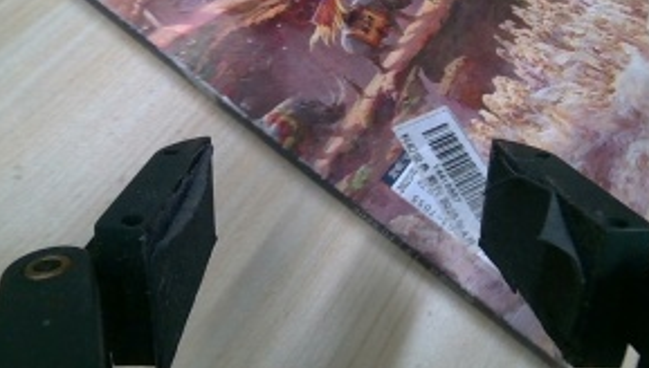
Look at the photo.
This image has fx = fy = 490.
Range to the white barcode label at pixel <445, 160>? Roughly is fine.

roughly 0.14 metres

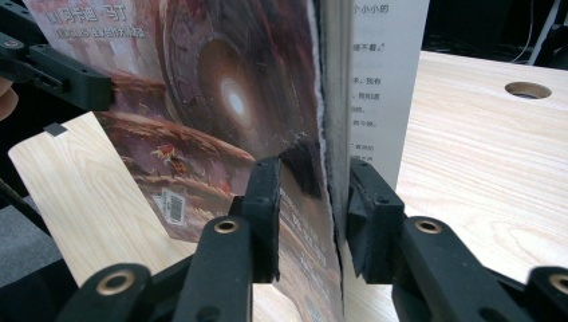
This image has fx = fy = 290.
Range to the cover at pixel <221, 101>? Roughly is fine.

roughly 0.13 metres

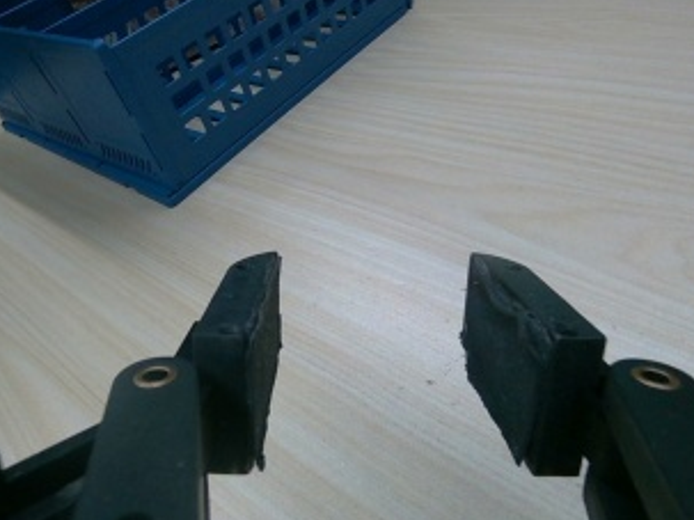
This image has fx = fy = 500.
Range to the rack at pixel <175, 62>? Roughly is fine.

roughly 0.26 metres

